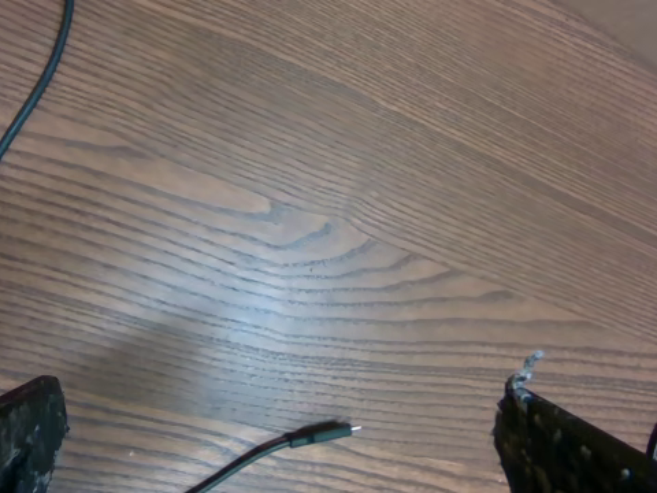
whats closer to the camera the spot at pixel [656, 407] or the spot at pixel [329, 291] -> The spot at pixel [329, 291]
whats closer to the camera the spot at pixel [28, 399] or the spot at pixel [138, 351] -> The spot at pixel [28, 399]
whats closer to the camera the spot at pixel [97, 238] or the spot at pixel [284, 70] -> The spot at pixel [97, 238]
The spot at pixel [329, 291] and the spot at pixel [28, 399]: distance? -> 0.194 metres
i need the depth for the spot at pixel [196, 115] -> 0.242 metres
